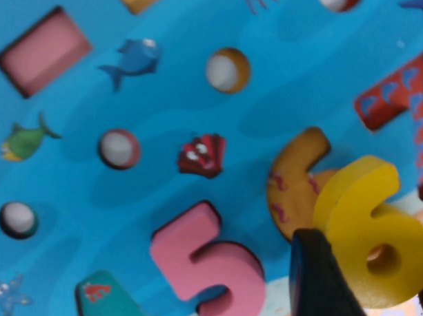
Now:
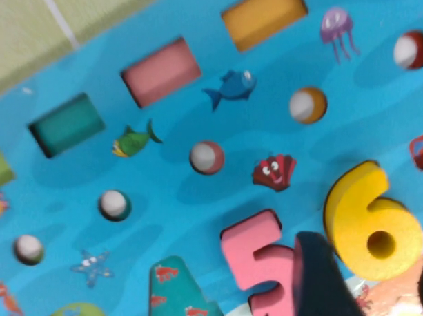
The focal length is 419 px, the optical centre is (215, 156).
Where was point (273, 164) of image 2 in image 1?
[199, 146]
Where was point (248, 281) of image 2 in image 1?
[189, 289]
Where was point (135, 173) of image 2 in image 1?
[36, 179]
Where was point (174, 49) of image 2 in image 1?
[54, 21]
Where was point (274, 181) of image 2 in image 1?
[204, 166]
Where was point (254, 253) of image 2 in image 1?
[191, 255]
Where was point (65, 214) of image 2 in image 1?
out of view
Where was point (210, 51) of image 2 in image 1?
[98, 17]
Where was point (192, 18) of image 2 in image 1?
out of view
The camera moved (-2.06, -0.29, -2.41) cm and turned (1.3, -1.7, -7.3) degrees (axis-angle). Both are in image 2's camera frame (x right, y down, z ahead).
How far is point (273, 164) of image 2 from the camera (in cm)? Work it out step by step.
In image 1: (199, 146)
Lens distortion: small
With the camera's turn undone = (199, 146) rotated by (-1.3, 1.7, 7.3) degrees = (212, 154)
Disparity in x = 212 − 273 = -61 px
Pixels from centre = 212 − 215 = -3 px
Depth = (focal length × move right − pixels from centre × move ahead) / disparity = (419 × (-2.06) − (-3) × (-2.41)) / (-61) = (-863.14 − 7.23) / (-61) = -870.37 / (-61) = 14.3 cm
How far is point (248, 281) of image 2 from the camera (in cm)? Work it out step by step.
In image 1: (189, 289)
Lens distortion: small
With the camera's turn undone = (189, 289) rotated by (-1.3, 1.7, 7.3) degrees = (184, 296)
Disparity in x = 184 − 248 = -64 px
Pixels from centre = 184 − 215 = -31 px
Depth = (focal length × move right − pixels from centre × move ahead) / disparity = (419 × (-2.06) − (-31) × (-2.41)) / (-64) = (-863.14 − 74.71) / (-64) = -937.85 / (-64) = 14.7 cm
